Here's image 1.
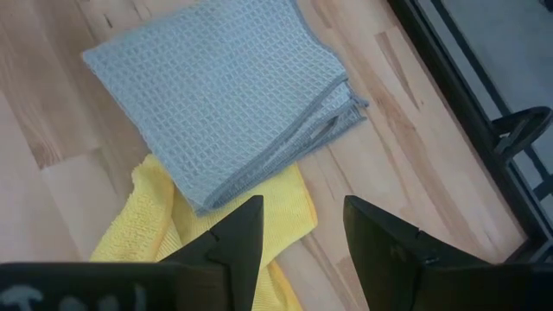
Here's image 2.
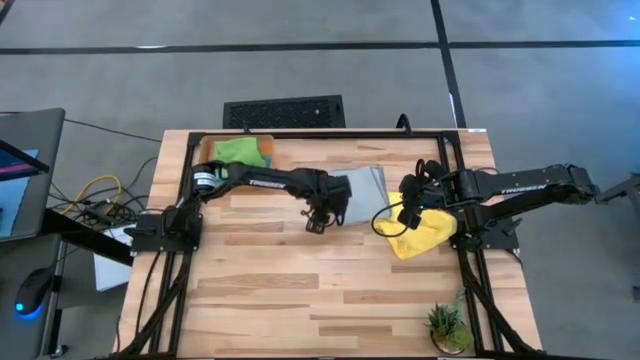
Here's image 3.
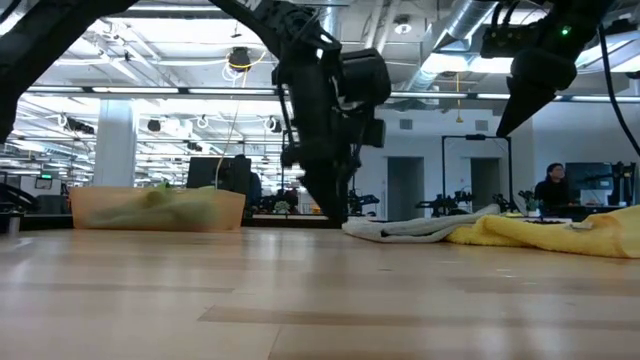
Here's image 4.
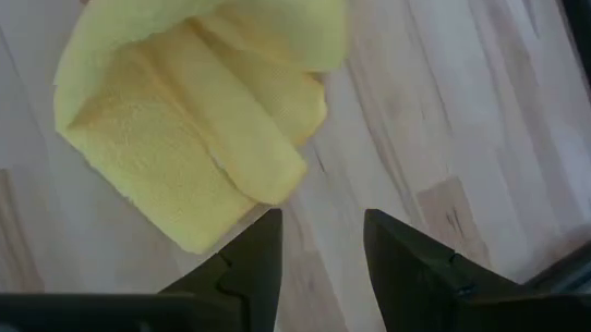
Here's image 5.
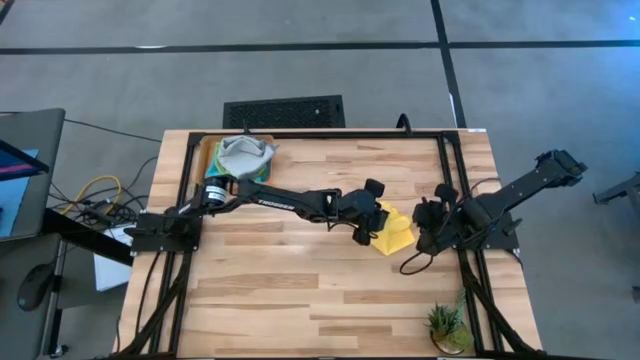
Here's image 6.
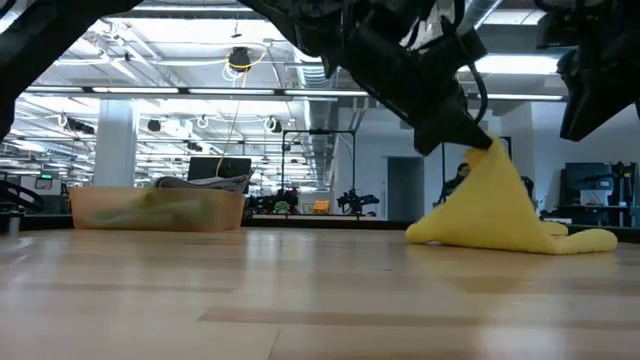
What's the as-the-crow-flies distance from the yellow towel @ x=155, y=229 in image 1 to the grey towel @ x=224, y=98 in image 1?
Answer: Between the yellow towel @ x=155, y=229 in image 1 and the grey towel @ x=224, y=98 in image 1, the distance is 12.9 cm.
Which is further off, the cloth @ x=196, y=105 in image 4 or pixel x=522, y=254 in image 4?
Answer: Of the two, the cloth @ x=196, y=105 in image 4 and pixel x=522, y=254 in image 4, the farther is pixel x=522, y=254 in image 4.
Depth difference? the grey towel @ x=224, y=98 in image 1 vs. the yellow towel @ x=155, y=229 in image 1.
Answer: Measured from the camera, the grey towel @ x=224, y=98 in image 1 sits behind the yellow towel @ x=155, y=229 in image 1 by 6.2 cm.
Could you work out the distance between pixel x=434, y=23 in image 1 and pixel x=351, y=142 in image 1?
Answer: A straight line from pixel x=434, y=23 in image 1 to pixel x=351, y=142 in image 1 would be 18.9 cm long.
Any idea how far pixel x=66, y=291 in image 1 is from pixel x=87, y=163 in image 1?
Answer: The segment joining pixel x=66, y=291 in image 1 and pixel x=87, y=163 in image 1 has a length of 22.5 cm.
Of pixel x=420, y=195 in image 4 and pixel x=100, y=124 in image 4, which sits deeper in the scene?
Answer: Out of pixel x=420, y=195 in image 4 and pixel x=100, y=124 in image 4, the one further from the camera is pixel x=420, y=195 in image 4.
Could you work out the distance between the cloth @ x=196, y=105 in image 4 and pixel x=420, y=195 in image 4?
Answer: The real-world distance between the cloth @ x=196, y=105 in image 4 and pixel x=420, y=195 in image 4 is approximately 17.6 cm.
